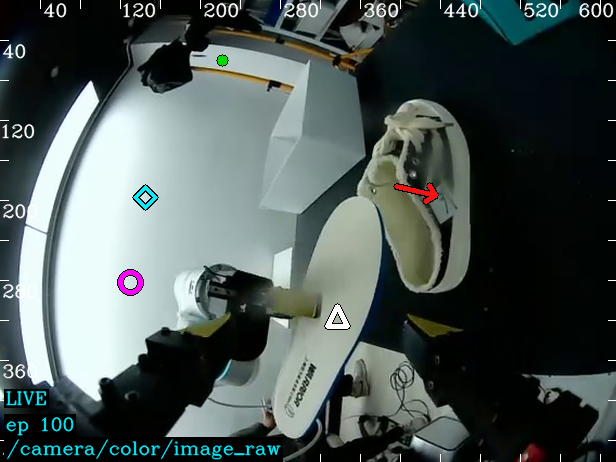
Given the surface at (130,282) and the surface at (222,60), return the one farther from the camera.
The surface at (222,60) is the farther one.

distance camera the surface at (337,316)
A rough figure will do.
The surface at (337,316) sits about 16 centimeters away.

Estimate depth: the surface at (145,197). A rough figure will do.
Estimated at 131 centimeters.

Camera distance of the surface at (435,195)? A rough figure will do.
20 centimeters, roughly.

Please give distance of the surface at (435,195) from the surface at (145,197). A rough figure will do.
Looks like 170 centimeters.

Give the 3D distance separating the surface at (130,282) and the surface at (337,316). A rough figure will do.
Around 163 centimeters.

